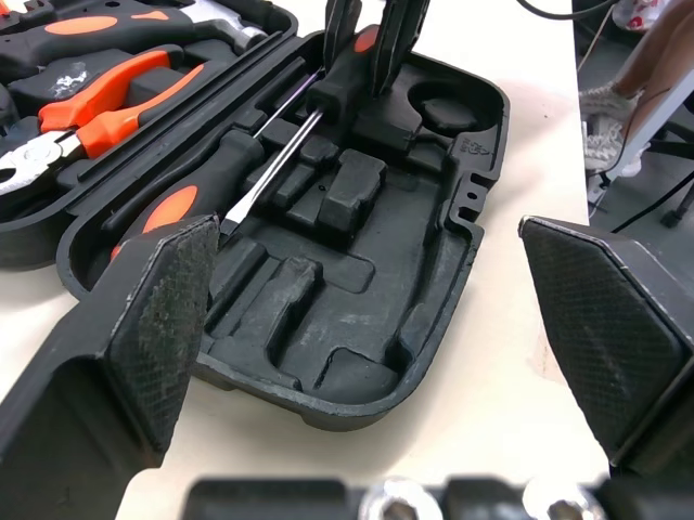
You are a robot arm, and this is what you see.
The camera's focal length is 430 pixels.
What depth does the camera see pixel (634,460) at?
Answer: Looking through the camera, pixel (634,460) is about 6.5 cm away.
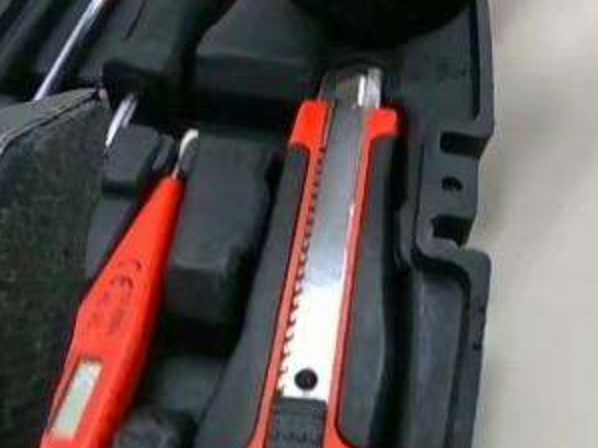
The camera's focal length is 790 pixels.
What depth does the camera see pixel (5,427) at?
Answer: Looking through the camera, pixel (5,427) is about 7.0 cm away.
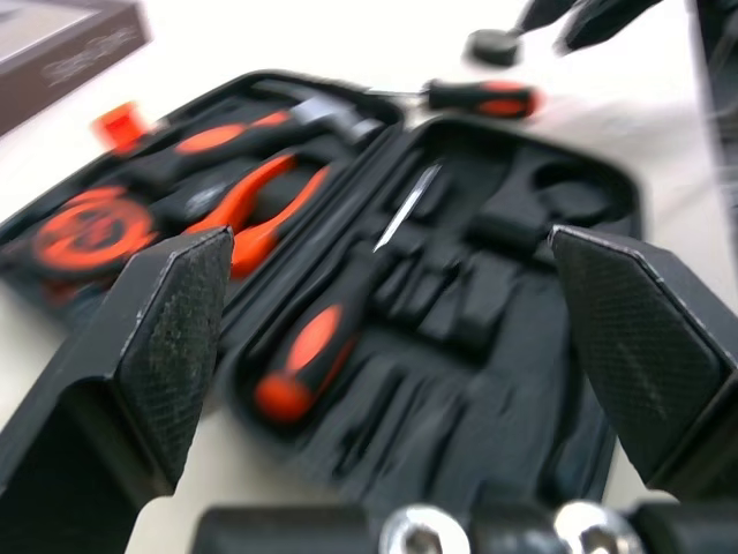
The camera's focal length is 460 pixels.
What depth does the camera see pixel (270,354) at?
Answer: Looking through the camera, pixel (270,354) is about 19.3 cm away.
